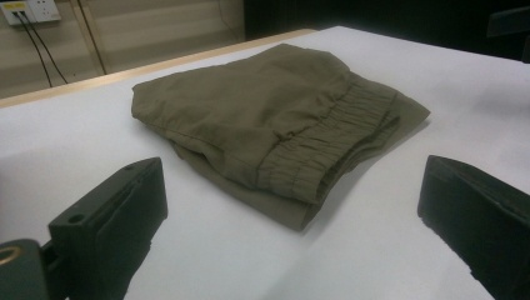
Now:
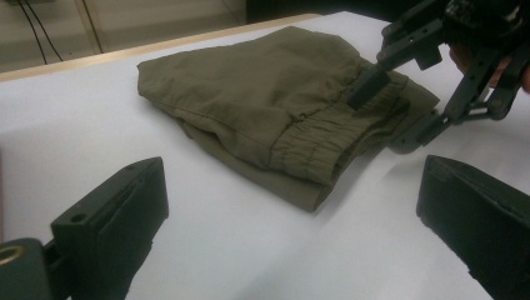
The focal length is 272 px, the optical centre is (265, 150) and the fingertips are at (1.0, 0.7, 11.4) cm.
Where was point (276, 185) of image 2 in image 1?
[264, 205]
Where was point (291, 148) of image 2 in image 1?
[277, 167]
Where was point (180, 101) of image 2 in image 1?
[171, 123]
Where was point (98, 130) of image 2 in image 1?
[92, 153]
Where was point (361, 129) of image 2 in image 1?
[348, 146]
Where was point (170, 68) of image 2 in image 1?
[163, 89]
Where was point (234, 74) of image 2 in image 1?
[226, 93]
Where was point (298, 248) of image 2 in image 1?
[285, 268]
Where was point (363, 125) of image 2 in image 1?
[350, 142]
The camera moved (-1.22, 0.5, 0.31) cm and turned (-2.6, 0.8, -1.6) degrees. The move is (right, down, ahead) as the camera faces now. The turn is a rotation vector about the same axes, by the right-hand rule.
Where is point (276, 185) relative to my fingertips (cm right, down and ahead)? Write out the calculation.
Same point in image 1: (264, 205)
Lens distortion: small
Corrected for the turn = (264, 205) rotated by (2.6, -0.8, 1.6) degrees = (259, 192)
Parallax in x = 259 - 276 = -17 px
Pixels from centre = 259 - 265 = -6 px
Depth = (focal length * move right - pixels from centre * move ahead) / parallax = (272 * (-1.22) - (-6) * 0.31) / (-17) = (-331.84 - (-1.86)) / (-17) = -329.98 / (-17) = 19.4 cm
Right of the camera = (x - centre x) * depth / focal length = (276 - 265) * 19.4 / 272 = 0.8 cm
Down from the camera = (y - centre y) * depth / focal length = (185 - 150) * 19.4 / 272 = 2.5 cm
Offset = (right, down, depth) - fingertips = (0.8, 2.5, 19.4) - (1.0, 0.7, 11.4) = (-0.2, 1.8, 8.0) cm
Between the fingers? no
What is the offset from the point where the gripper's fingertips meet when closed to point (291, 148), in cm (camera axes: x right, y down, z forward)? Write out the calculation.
Same point in image 1: (277, 167)
Lens distortion: small
Corrected for the turn = (277, 167) rotated by (2.6, -0.8, 1.6) degrees = (273, 155)
Parallax in x = 273 - 291 = -18 px
Pixels from centre = 273 - 265 = 8 px
Depth = (focal length * move right - pixels from centre * move ahead) / parallax = (272 * (-1.22) - 8 * 0.31) / (-18) = (-331.84 - 2.48) / (-18) = -334.32 / (-18) = 18.6 cm
Right of the camera = (x - centre x) * depth / focal length = (291 - 265) * 18.6 / 272 = 1.8 cm
Down from the camera = (y - centre y) * depth / focal length = (148 - 150) * 18.6 / 272 = -0.1 cm
Offset = (right, down, depth) - fingertips = (1.8, -0.1, 18.6) - (1.0, 0.7, 11.4) = (0.8, -0.8, 7.2) cm
Between the fingers? no
